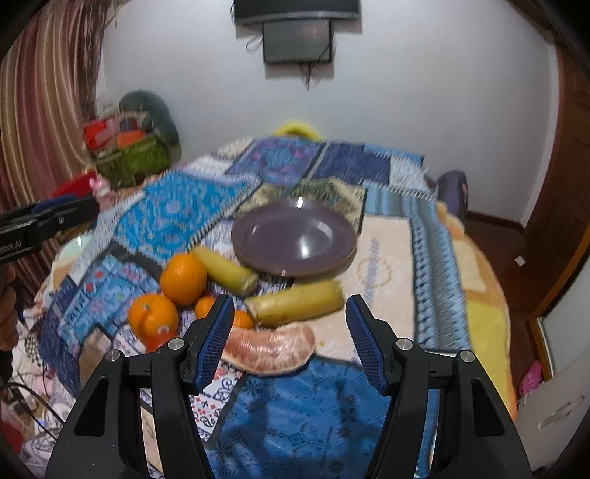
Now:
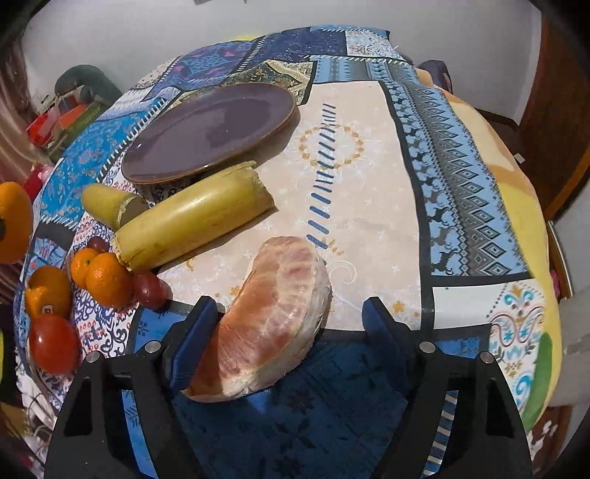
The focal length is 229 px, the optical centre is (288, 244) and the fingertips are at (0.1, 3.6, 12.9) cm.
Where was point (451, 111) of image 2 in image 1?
[450, 249]
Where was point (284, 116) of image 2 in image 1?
[350, 251]
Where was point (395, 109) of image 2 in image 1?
[414, 248]
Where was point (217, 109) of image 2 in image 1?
[302, 224]
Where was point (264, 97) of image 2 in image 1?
[337, 227]
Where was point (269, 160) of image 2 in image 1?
[339, 275]
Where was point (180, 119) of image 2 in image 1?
[274, 219]
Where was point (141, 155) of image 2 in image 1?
[246, 241]
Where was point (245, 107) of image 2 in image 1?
[323, 230]
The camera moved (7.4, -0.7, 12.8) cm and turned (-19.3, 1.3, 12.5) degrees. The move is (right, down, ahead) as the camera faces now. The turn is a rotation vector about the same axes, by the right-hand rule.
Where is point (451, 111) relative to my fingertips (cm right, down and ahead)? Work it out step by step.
Match in image 1: (450, 249)
Lens distortion: too large to triangulate
Estimated depth ~ 17.7 cm
Right of the camera ~ 18.6 cm
Down from the camera ~ -15.1 cm
From the fingertips = (right, down, depth) - fingertips = (18.6, -15.1, 17.7) - (0.1, 3.6, 12.9) = (18.5, -18.7, 4.8) cm
Between the fingers? no
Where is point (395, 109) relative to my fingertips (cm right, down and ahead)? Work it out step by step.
Match in image 1: (414, 248)
Lens distortion: too large to triangulate
Estimated depth ~ 18.6 cm
Right of the camera ~ 11.0 cm
Down from the camera ~ -13.8 cm
From the fingertips = (right, down, depth) - fingertips = (11.0, -13.8, 18.6) - (0.1, 3.6, 12.9) = (10.9, -17.4, 5.7) cm
Between the fingers? no
